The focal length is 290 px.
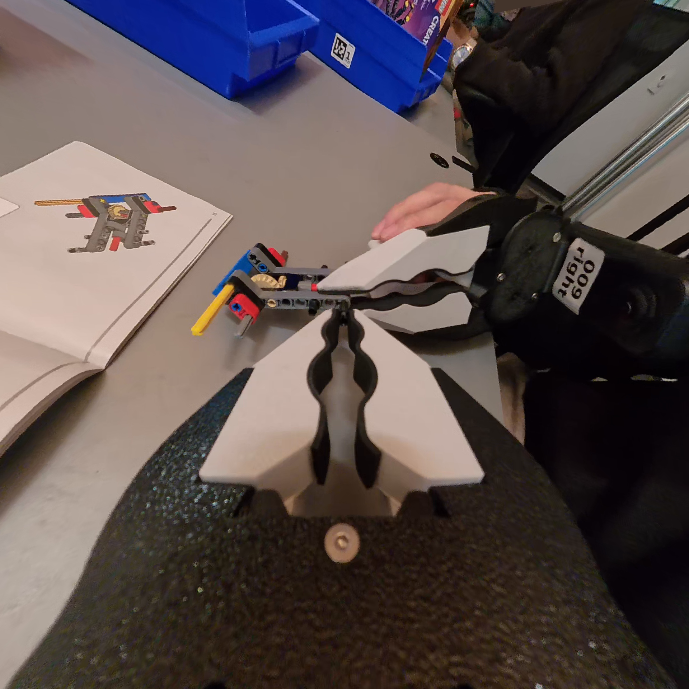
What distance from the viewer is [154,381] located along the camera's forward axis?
0.142 metres

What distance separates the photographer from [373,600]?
4.3 centimetres

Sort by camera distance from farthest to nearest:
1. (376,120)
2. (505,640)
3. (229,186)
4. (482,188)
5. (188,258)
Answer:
1. (482,188)
2. (376,120)
3. (229,186)
4. (188,258)
5. (505,640)

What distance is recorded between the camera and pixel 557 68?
2.226 ft

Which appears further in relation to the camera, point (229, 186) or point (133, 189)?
point (229, 186)

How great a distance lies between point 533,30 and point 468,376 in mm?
962

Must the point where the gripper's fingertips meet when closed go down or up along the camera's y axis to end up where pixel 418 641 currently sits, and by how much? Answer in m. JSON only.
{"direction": "down", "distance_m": 0.055}

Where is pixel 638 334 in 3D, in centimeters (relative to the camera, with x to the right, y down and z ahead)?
(14.1, -0.5, 13.9)

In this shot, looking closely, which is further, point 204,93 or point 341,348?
point 204,93

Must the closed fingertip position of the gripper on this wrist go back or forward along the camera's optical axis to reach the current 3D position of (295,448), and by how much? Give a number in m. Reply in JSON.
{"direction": "back", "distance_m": 0.083}

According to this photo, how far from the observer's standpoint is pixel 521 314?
20.6 centimetres

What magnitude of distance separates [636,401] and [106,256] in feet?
1.280

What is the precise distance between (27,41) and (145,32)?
0.303ft

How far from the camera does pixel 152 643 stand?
0.130 feet

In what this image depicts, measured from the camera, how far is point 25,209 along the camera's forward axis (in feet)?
0.509

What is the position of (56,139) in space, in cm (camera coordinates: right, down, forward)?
(-18.6, -13.2, 18.6)

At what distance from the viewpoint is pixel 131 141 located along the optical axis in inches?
8.32

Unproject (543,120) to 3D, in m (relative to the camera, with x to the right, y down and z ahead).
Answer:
(0.517, -0.581, 0.750)

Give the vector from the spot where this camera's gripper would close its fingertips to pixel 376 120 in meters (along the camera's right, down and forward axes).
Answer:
(0.047, -0.311, 0.267)

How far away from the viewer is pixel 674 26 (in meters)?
0.697

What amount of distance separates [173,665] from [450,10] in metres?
0.735

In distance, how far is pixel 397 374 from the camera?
0.309 feet

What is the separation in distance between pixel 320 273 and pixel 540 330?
0.716 ft

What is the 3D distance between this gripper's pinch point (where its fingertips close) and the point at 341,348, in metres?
0.047

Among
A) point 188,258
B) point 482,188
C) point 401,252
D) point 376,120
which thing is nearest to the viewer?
point 401,252

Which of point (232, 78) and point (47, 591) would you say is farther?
point (232, 78)

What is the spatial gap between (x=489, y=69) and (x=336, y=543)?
39.80 inches
